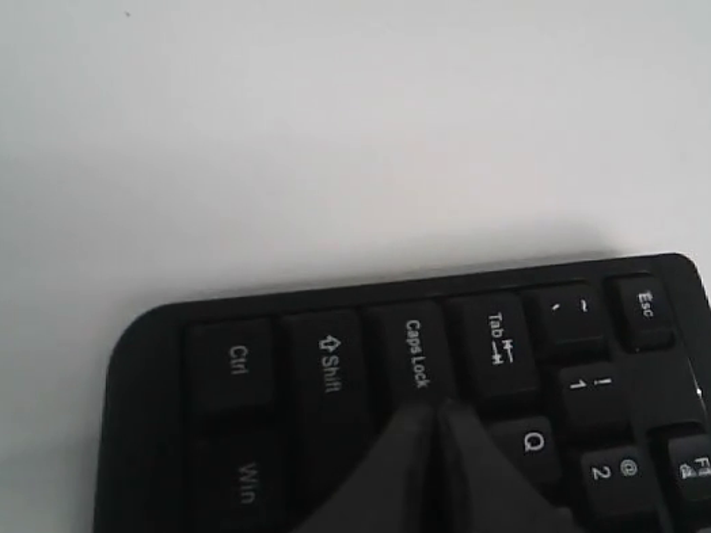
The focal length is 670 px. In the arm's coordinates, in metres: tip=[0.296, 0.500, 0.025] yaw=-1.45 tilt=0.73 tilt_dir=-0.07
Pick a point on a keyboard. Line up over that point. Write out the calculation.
Keyboard: at (246, 403)
Where the gripper would land: (402, 497)
Gap right in the image ≈ -0.035 m
Gap up in the image ≈ 0.016 m
Image right, in the arm's axes = (cos(yaw), sin(yaw)) = (cos(-1.45), sin(-1.45)) = (0.121, -0.993)
Image up, in the arm's axes = (-sin(yaw), cos(yaw)) = (0.993, 0.121)
Move = gap right · image right + gap up · image up = -0.035 · (0.121, -0.993) + 0.016 · (0.993, 0.121) = (0.012, 0.037) m
Goal = tip + move = (0.296, 0.500) + (0.012, 0.037) = (0.308, 0.537) m
Distance to move = √(0.012² + 0.037²) = 0.039 m
Lined up to begin with (within 0.02 m)? 0.039 ≥ 0.02, so no
